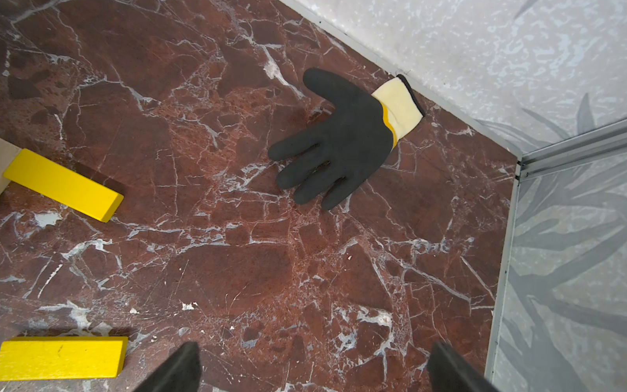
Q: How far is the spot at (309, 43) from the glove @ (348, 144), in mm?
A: Looks like 161 millimetres.
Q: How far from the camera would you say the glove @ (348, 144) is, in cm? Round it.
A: It's roughly 35 centimetres from the lens.
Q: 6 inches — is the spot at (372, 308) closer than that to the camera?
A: No.
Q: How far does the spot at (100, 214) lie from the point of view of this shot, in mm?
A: Around 262 millimetres.
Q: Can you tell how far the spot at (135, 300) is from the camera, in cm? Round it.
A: Estimated at 27 centimetres.
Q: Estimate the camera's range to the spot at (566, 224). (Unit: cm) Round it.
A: Approximately 43 centimetres.
